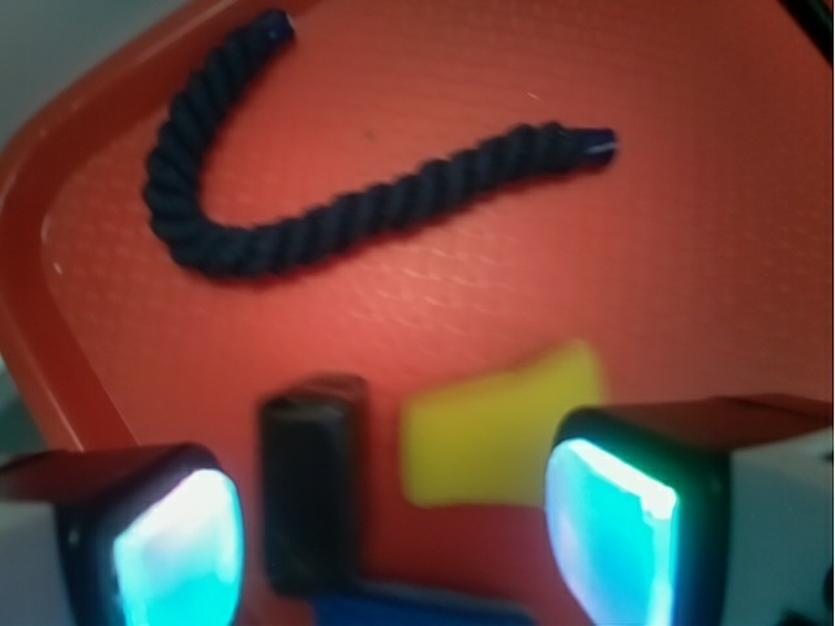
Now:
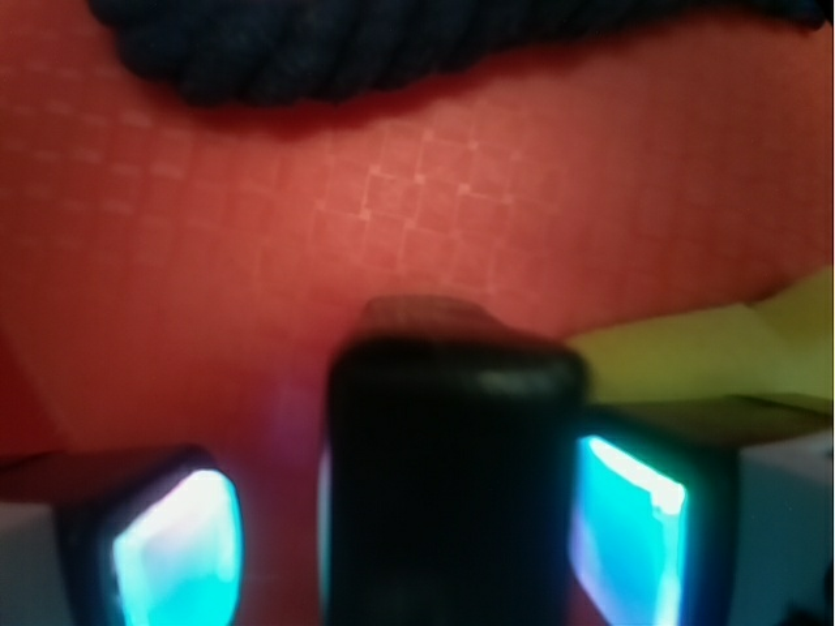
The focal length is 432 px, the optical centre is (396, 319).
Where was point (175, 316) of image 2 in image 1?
[203, 388]
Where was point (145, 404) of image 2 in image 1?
[186, 436]
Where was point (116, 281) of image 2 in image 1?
[172, 369]
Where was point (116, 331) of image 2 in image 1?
[171, 397]
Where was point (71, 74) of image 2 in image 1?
[145, 259]
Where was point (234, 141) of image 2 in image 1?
[233, 295]
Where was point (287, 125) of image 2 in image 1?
[261, 285]
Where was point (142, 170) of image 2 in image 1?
[186, 311]
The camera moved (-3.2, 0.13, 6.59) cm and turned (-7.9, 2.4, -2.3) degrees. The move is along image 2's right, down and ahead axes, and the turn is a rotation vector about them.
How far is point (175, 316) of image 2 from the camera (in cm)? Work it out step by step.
Match in image 1: (203, 388)
Lens distortion: small
With the camera's turn undone = (203, 388) rotated by (7.9, -2.4, 2.3) degrees = (182, 320)
Parallax in x = 182 - 175 = 7 px, too small to triangulate
Depth by eye ~ 7.6 cm
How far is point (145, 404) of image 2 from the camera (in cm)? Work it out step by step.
Match in image 1: (186, 436)
Lens distortion: small
With the camera's turn undone = (186, 436) rotated by (7.9, -2.4, 2.3) degrees = (166, 367)
Parallax in y = 367 - 404 = -37 px
Pixels from centre = 367 - 319 = 48 px
Depth = (focal length * move down - pixels from centre * move ahead) / parallax = (432 * 0.13 - 48 * 6.59) / (-37) = (56.16 - 316.32) / (-37) = -260.16 / (-37) = 7.0 cm
